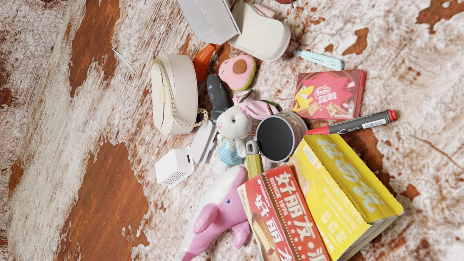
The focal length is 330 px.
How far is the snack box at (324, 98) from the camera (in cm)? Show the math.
Endpoints: (294, 95), (362, 95)
Physical span ~ 12.6 cm
Span in the image = 362 - 294 = 68 px
Distance = focal length * physical span / span in the image = 330 * 12.6 / 68 = 61.1 cm
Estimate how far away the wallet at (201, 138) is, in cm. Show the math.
Endpoints: (213, 123), (194, 162)
Physical span ~ 11.1 cm
Span in the image = sqrt((213 - 194)**2 + (162 - 123)**2) = 43 px
Distance = focal length * physical span / span in the image = 330 * 11.1 / 43 = 85.2 cm
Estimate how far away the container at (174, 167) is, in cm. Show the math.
Endpoints: (156, 180), (191, 155)
Physical span ~ 12.0 cm
Span in the image = sqrt((191 - 156)**2 + (180 - 155)**2) = 43 px
Distance = focal length * physical span / span in the image = 330 * 12.0 / 43 = 92.1 cm
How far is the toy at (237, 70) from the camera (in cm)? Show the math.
Endpoints: (218, 72), (255, 72)
Physical span ~ 8.9 cm
Span in the image = 255 - 218 = 37 px
Distance = focal length * physical span / span in the image = 330 * 8.9 / 37 = 79.4 cm
